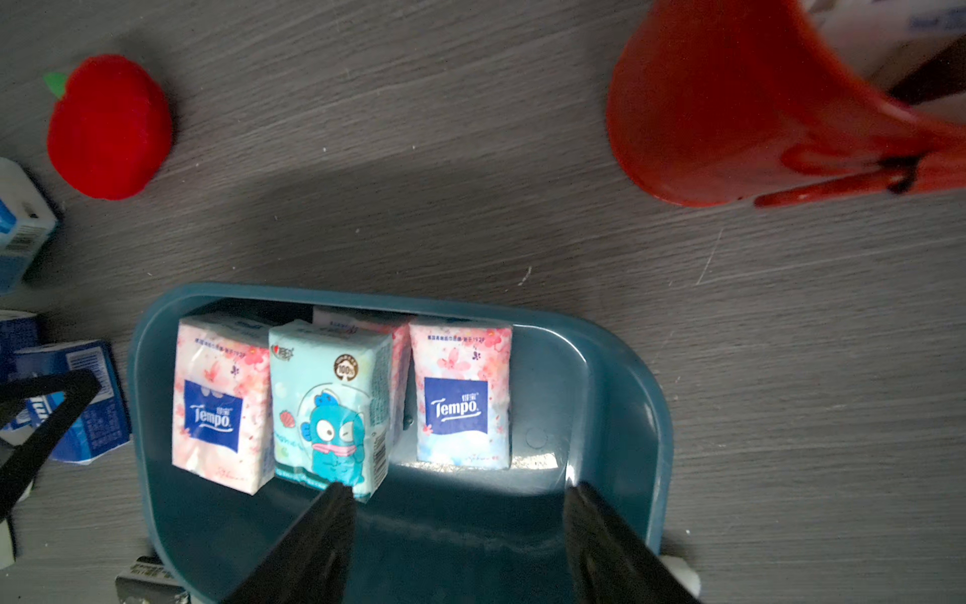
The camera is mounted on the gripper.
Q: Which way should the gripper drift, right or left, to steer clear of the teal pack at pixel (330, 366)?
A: right
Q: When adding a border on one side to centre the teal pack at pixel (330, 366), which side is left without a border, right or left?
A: right
